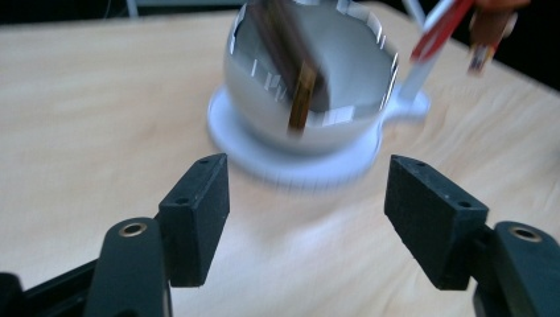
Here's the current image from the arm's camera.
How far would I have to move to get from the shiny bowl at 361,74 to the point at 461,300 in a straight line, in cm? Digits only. 18.9
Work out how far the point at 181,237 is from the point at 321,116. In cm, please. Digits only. 14.2
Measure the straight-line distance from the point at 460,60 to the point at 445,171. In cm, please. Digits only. 30.4
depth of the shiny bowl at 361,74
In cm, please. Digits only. 25.7
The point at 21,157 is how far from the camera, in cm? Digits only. 21.7
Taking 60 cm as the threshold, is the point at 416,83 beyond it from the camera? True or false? False
